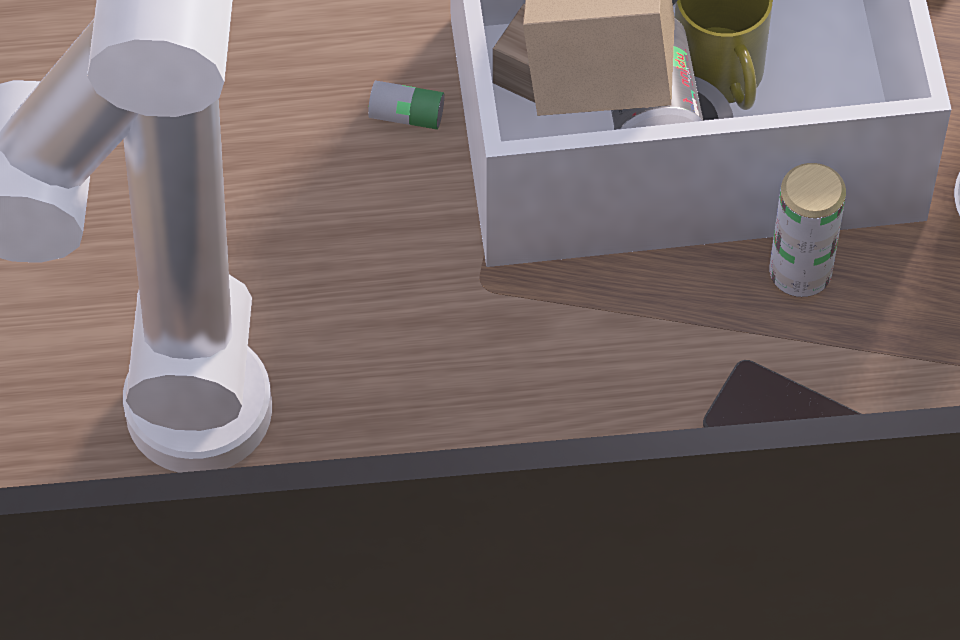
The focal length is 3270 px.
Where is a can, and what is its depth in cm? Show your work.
Position in the image: (807, 229)
Opposite edges: (775, 224), (838, 235)
Size in the image = sqrt((838 - 775)**2 + (235 - 224)**2) = 64 px
Physical size ~ 5.2 cm
Depth = focal length * physical size / size in the image = 3270 * 5.2 / 64 = 265.7 cm
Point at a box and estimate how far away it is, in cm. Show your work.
Position in the image: (599, 54)
Opposite edges: (528, 58), (672, 58)
Size in the image = 672 - 528 = 144 px
Physical size ~ 11.6 cm
Depth = focal length * physical size / size in the image = 3270 * 11.6 / 144 = 263.4 cm
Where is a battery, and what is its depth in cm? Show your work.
Position in the image: (406, 105)
Opposite edges: (370, 98), (442, 111)
Size in the image = sqrt((442 - 370)**2 + (111 - 98)**2) = 73 px
Physical size ~ 6.3 cm
Depth = focal length * physical size / size in the image = 3270 * 6.3 / 73 = 282.2 cm
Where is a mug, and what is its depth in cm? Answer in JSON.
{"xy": [727, 44], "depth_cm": 277.6}
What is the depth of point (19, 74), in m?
2.88
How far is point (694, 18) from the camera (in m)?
2.87
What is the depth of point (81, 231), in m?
2.37
